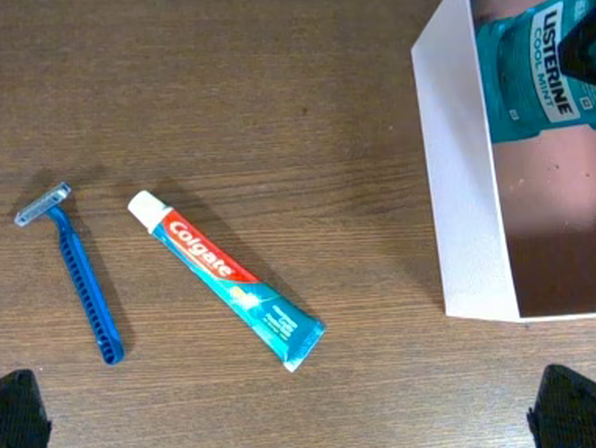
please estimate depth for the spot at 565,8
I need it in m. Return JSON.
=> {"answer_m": 0.232}
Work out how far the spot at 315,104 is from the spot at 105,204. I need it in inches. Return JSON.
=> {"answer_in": 6.1}
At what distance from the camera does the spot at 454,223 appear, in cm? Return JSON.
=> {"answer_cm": 30.9}
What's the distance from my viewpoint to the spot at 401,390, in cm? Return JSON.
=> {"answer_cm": 32.7}
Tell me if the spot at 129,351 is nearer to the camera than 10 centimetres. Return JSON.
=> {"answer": false}
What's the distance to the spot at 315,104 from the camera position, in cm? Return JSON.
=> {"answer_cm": 35.1}
